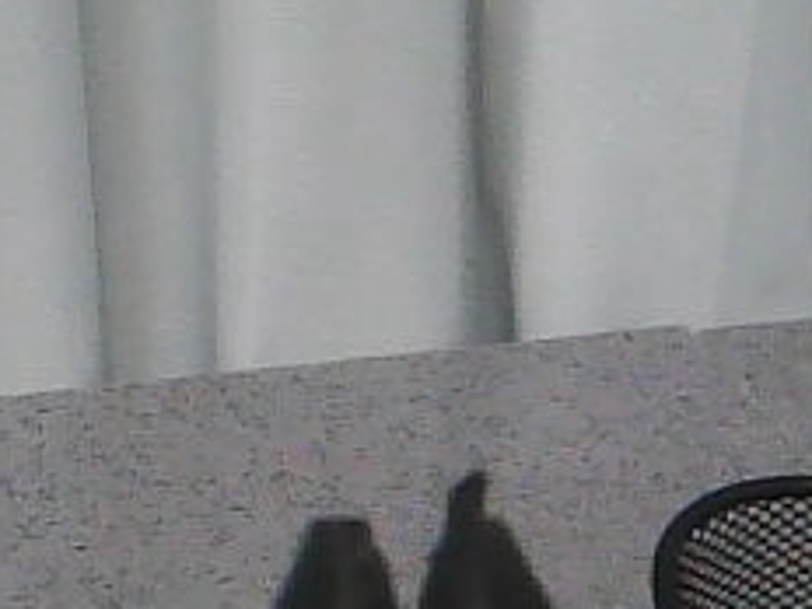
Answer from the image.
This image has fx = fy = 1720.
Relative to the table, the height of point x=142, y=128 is 3.3 inches.
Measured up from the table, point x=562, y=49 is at 4.4 inches.
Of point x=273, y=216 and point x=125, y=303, point x=273, y=216 is higher.
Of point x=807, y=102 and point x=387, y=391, point x=807, y=102 is higher.
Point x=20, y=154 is 3.5 inches above the table.
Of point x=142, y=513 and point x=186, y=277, point x=142, y=513 is lower.
